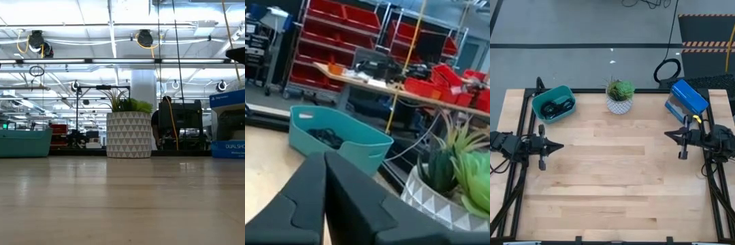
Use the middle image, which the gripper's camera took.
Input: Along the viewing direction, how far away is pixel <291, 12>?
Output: It's about 406 cm away.
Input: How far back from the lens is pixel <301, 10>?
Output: Depth: 410 cm.
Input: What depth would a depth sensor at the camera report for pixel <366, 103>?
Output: The depth is 351 cm.
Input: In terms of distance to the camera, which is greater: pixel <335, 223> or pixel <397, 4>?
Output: It would be pixel <397, 4>.
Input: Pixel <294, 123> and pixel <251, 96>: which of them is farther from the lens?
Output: Pixel <251, 96> lies farther out.
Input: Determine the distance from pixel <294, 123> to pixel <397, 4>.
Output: Best guess: 478 cm.
